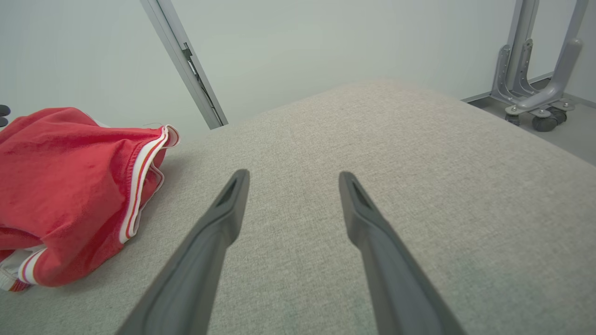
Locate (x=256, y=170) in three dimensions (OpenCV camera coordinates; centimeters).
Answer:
(-4.9, 0.6, 27.6)

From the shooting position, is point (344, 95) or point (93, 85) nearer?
point (344, 95)

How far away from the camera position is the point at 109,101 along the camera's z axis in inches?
24.87

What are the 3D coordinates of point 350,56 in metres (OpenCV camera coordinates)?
(0.161, -0.326, 0.675)

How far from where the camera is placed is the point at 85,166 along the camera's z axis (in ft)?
0.739

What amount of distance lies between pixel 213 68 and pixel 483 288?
0.705 meters

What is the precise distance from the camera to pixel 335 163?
254 millimetres

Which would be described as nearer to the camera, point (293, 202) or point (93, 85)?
point (293, 202)

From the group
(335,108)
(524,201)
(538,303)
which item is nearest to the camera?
(538,303)

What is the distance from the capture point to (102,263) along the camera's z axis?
0.720ft

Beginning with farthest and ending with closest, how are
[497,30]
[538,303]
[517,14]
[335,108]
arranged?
[497,30] > [517,14] > [335,108] > [538,303]

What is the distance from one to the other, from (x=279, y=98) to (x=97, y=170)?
0.556 metres

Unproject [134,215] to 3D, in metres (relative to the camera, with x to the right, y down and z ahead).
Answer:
(-0.171, 0.053, 0.235)

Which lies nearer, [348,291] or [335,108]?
[348,291]

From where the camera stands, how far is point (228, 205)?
8.3 centimetres

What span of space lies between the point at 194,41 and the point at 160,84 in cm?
15.7

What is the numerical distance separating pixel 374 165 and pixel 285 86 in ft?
1.743

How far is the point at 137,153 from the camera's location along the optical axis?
0.856ft

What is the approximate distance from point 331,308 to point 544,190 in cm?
19.8

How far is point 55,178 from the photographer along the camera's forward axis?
211 millimetres

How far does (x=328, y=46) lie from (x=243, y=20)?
9.47 inches

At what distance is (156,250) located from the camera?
216 mm

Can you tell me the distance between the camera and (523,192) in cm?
18.1
